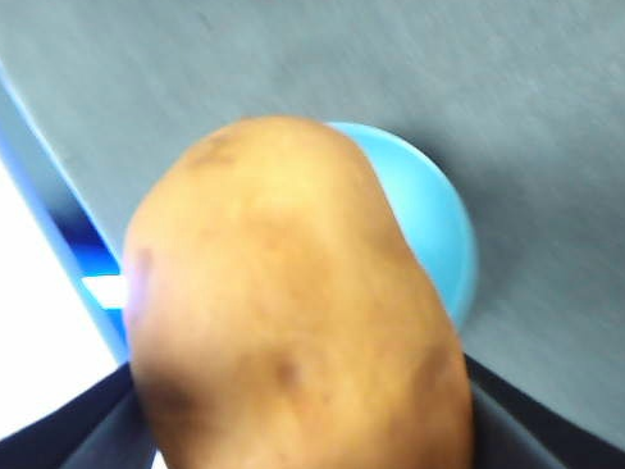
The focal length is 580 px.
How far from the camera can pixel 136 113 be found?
1.063 feet

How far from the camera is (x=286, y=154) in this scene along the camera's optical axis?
0.099 meters

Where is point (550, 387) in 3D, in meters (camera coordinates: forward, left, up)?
(0.320, -0.132, -0.085)

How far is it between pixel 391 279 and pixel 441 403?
0.022 metres

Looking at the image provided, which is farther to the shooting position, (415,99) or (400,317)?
(415,99)

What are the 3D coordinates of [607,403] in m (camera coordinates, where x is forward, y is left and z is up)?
(0.318, -0.163, -0.093)

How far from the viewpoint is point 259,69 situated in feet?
1.051

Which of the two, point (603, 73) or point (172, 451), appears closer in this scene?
point (172, 451)

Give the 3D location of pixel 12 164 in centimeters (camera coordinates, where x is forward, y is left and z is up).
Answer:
(32.8, 16.9, 3.9)

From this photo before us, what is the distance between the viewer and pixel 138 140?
0.325 m

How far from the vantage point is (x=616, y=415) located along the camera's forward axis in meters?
0.318

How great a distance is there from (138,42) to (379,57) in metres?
0.133

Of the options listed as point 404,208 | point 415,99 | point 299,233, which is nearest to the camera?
point 299,233

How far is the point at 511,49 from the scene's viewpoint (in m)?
0.314

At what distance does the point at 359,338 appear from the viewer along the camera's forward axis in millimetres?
85

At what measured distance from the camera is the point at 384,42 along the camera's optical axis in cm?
31.7

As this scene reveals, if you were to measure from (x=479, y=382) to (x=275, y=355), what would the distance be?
0.160ft

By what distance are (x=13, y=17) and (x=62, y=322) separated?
0.565 ft

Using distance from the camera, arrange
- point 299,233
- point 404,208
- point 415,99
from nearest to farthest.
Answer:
point 299,233
point 404,208
point 415,99

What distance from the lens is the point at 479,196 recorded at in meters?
0.318

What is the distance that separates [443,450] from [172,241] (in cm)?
5.5

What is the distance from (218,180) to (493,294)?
0.838 feet
